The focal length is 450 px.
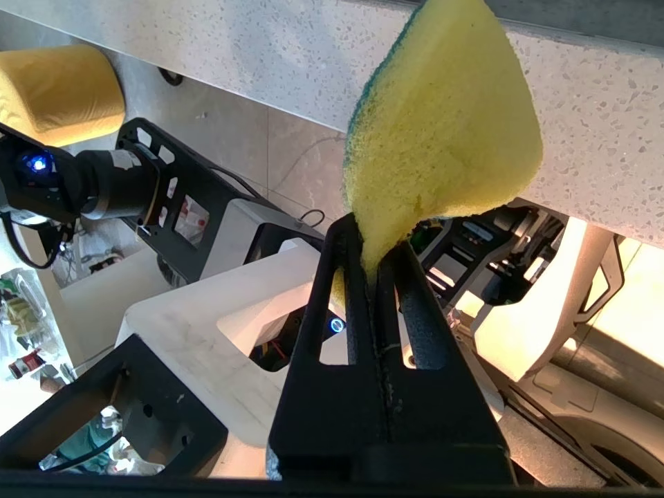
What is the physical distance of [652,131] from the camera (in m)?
0.243

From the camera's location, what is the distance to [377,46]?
319mm

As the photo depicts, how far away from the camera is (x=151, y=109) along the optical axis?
2.025 m

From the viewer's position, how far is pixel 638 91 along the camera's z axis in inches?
9.44

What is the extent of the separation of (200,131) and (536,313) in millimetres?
1484

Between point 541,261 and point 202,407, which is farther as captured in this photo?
point 541,261

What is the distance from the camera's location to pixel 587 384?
1229mm

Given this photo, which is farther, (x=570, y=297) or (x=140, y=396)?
(x=570, y=297)

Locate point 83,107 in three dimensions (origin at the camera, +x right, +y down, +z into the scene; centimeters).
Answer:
(-111.5, -63.4, 196.5)

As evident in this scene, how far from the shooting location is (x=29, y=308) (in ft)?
4.613

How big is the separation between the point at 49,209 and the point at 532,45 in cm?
47.3

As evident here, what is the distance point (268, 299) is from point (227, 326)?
5.4cm

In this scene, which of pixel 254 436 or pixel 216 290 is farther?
pixel 216 290

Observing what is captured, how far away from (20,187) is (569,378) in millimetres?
1318

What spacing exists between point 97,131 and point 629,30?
7.574 ft

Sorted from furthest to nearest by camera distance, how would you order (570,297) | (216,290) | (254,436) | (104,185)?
(570,297) → (104,185) → (216,290) → (254,436)

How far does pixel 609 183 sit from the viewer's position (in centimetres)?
26.7

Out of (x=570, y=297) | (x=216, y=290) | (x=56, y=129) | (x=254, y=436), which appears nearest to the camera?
(x=254, y=436)

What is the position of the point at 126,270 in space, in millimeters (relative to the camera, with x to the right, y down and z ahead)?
(-929, 98, 1995)

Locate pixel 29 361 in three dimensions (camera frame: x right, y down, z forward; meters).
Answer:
(-1.055, 0.392, 1.520)

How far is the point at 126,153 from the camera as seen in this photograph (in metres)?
0.565

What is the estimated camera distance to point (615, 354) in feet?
3.859

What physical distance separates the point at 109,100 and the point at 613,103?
7.418 feet
